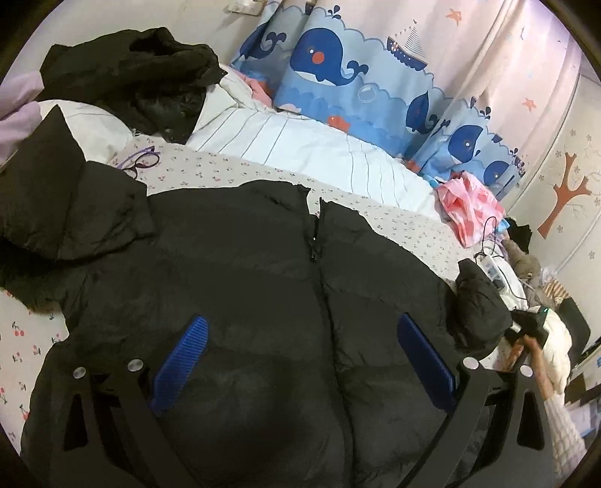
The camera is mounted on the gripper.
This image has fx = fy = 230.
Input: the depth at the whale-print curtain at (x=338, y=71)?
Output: About 0.672m
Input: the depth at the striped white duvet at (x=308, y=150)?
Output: About 0.617m
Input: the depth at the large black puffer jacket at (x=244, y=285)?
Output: About 0.223m
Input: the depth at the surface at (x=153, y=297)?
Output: About 0.159m
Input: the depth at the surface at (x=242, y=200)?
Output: About 0.314m
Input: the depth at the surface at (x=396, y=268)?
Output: About 0.366m
